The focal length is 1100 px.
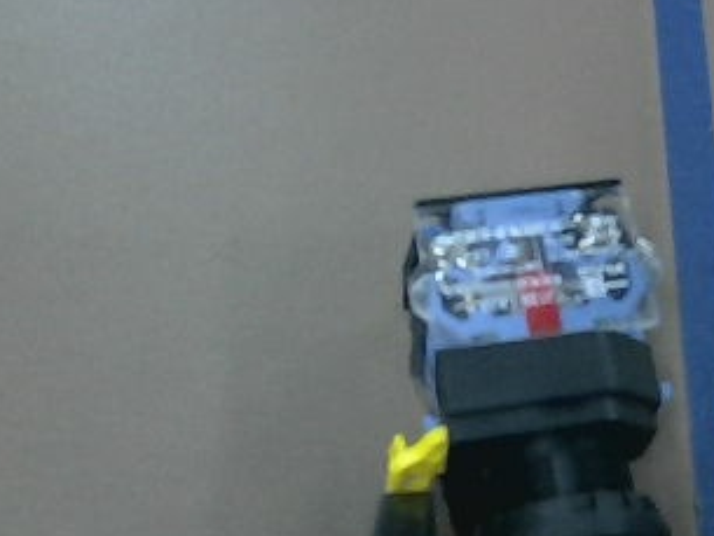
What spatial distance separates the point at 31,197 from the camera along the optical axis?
0.195 m

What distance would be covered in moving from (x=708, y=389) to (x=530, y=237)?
1.81 inches

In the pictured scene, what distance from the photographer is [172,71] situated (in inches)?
8.11

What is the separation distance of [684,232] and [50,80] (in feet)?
0.382

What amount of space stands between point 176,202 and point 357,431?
0.052 m

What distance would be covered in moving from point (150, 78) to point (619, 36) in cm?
8.8

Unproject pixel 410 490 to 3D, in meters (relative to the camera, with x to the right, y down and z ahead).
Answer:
(0.007, 0.031, 0.150)

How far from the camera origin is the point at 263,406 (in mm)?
178

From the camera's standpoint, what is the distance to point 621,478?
14.5 centimetres

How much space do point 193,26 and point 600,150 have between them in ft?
0.259

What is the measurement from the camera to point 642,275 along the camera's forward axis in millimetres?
155

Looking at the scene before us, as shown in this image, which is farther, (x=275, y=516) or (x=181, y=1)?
(x=181, y=1)

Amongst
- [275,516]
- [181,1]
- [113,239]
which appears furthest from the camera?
[181,1]

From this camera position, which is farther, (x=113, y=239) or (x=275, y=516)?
(x=113, y=239)

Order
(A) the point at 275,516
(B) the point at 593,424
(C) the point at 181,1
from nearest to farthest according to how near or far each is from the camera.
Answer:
(B) the point at 593,424
(A) the point at 275,516
(C) the point at 181,1

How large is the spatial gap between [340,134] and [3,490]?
0.081m

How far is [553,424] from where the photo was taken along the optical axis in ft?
0.471

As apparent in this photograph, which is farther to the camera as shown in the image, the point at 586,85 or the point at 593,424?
the point at 586,85

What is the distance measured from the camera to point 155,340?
0.183 m

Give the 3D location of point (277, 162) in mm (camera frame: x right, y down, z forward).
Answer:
(-14, -19, 198)

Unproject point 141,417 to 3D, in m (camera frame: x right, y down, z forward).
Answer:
(-0.034, 0.024, 0.178)

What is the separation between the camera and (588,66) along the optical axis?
0.206m

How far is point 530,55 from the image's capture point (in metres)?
0.207
